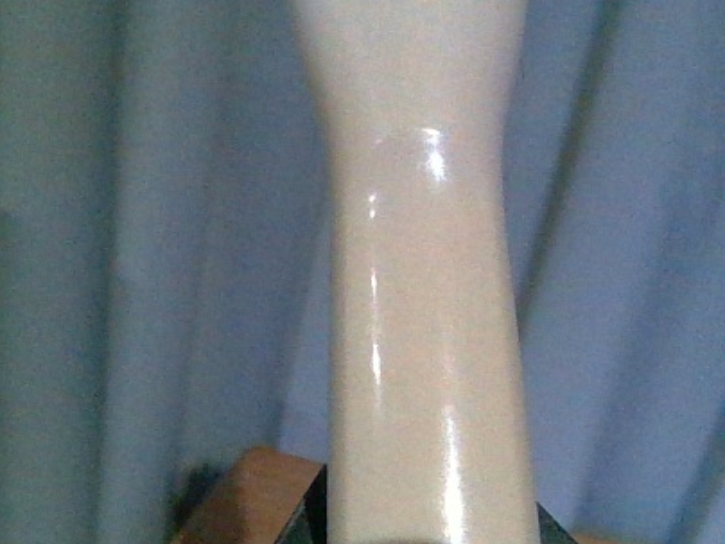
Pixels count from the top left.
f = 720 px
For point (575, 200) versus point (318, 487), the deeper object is point (575, 200).
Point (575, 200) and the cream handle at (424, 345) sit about 542 mm from each other.
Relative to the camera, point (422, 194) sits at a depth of 88 mm.
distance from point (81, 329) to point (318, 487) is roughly 575 mm
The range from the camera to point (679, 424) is 566 mm.
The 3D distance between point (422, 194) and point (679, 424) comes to 554 mm.
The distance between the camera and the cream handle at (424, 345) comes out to 79 mm.
